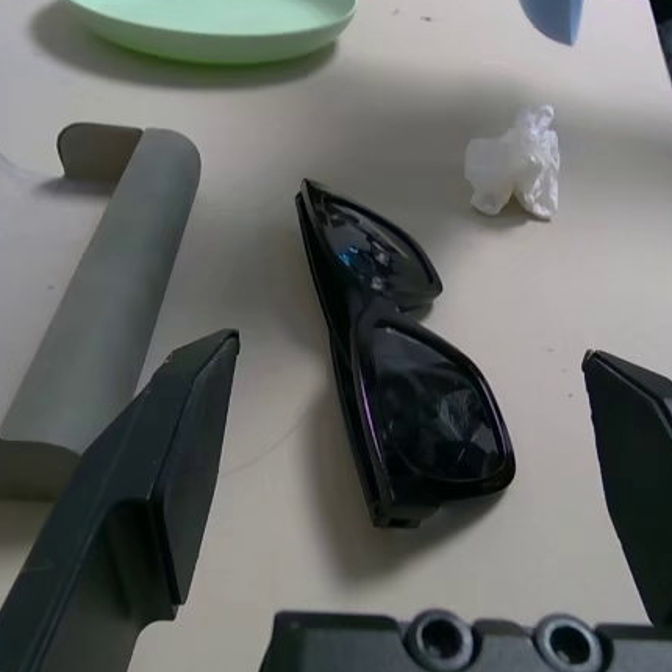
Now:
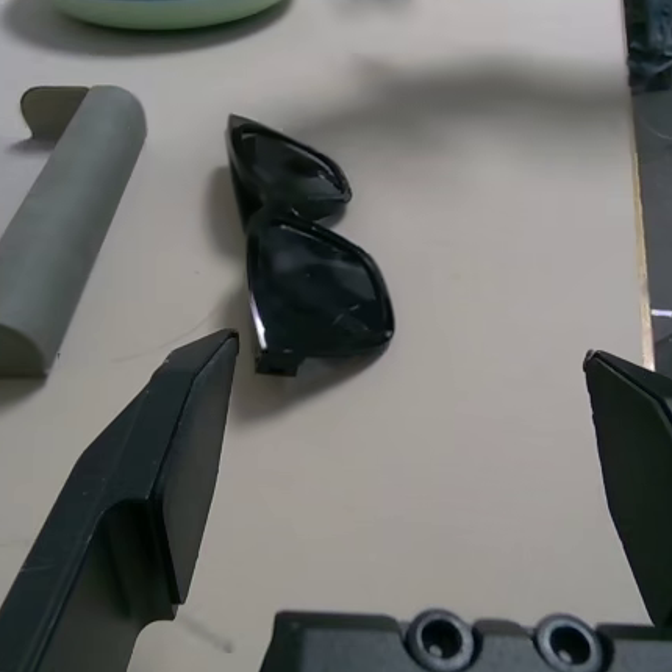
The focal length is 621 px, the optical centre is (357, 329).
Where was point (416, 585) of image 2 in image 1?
out of view
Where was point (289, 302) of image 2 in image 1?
[409, 432]
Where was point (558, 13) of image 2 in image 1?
[614, 89]
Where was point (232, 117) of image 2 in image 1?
[306, 182]
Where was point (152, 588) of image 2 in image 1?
on the gripper
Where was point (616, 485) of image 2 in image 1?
on the gripper
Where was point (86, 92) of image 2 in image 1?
[140, 136]
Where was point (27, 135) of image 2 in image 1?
[59, 173]
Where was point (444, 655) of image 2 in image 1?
on the gripper
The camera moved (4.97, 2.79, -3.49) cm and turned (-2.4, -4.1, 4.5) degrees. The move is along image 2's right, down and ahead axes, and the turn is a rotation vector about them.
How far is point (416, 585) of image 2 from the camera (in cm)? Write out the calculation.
Match in image 1: out of view, so can't triangulate
Estimated depth ≈ 16.0 cm
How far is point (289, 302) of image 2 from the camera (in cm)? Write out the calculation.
Match in image 1: (409, 432)
Lens distortion: small
Corrected for the turn = (409, 432) rotated by (2.4, 4.1, -4.5) degrees = (461, 400)
Parallax in x = 461 - 289 = 172 px
Pixels from centre = 461 - 357 = 104 px
Depth = (focal length × move right - pixels from centre × move ahead) / parallax = (621 × 4.97 - 104 × (-3.49)) / 172 = (3086.37 - (-362.96)) / 172 = 3449.33 / 172 = 20.1 cm
